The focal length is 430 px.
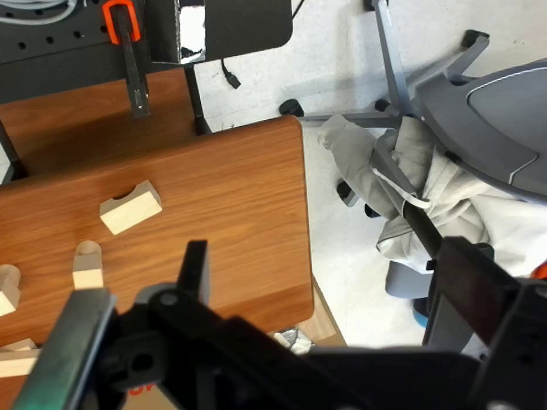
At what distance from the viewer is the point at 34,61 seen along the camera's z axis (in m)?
0.392

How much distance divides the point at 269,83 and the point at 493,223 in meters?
0.702

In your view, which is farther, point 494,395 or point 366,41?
point 366,41

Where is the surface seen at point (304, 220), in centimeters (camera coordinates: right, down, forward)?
(4.0, 2.0, 56.7)

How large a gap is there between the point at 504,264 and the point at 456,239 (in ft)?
2.349

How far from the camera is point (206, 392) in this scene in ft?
0.317

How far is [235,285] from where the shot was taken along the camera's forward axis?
59.4 centimetres

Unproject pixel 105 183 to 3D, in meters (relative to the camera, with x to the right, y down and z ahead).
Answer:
(-0.184, -0.024, 0.460)

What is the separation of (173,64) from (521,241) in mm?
655

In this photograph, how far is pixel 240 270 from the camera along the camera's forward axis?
58.2 cm

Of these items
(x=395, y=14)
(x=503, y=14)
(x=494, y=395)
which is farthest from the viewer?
(x=503, y=14)

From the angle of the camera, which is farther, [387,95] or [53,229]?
[387,95]

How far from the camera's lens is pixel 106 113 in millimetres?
1057

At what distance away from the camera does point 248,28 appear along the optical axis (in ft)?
1.449

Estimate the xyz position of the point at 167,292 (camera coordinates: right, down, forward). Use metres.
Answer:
(-0.028, 0.023, 0.113)

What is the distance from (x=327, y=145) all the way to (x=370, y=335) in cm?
117.8

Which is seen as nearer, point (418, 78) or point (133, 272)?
point (133, 272)

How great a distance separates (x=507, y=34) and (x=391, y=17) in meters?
0.403

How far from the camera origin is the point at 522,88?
0.757 meters

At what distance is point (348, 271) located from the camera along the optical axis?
1.674 metres

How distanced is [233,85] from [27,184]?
81.2cm

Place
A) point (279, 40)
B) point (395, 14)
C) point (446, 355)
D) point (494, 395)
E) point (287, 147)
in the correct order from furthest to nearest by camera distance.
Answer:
point (395, 14)
point (287, 147)
point (279, 40)
point (446, 355)
point (494, 395)

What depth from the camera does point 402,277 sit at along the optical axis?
91.5 centimetres
